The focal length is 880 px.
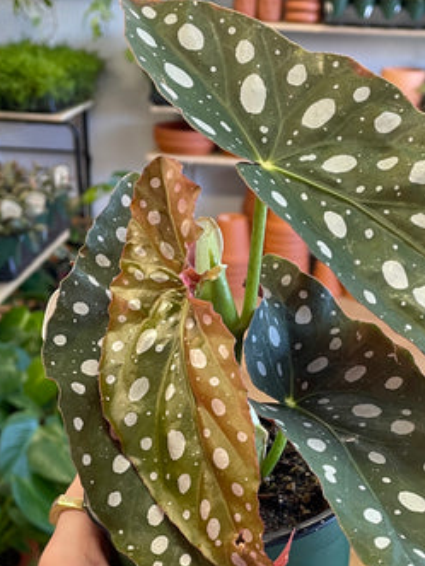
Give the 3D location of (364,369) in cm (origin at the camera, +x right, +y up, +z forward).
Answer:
(12, -7, 69)

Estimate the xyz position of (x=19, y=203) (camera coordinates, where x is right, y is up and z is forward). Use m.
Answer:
(-0.58, 0.23, 2.77)

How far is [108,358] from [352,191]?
0.19 meters

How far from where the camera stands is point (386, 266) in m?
0.54

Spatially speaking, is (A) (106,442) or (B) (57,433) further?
(B) (57,433)

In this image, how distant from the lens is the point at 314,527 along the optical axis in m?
0.68

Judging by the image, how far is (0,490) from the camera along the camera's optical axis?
1.98m

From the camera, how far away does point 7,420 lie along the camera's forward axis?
1904 mm

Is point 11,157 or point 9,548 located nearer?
point 9,548

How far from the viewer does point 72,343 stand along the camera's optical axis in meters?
0.66

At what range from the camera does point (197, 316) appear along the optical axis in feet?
1.82

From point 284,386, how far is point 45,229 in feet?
7.29

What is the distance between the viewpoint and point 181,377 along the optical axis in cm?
56

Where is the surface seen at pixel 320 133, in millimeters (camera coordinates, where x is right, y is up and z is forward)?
(73, 99, 605)

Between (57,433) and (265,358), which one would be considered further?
(57,433)

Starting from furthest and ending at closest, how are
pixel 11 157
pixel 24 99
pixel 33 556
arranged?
pixel 11 157 > pixel 24 99 > pixel 33 556

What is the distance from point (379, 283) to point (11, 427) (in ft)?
4.61

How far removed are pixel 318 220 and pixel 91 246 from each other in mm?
215

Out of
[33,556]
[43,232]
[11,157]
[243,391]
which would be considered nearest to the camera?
[243,391]

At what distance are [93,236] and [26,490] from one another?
120cm

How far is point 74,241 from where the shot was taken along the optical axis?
362 cm

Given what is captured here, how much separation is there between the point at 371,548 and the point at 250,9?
3.99 metres

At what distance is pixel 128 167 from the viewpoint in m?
4.79
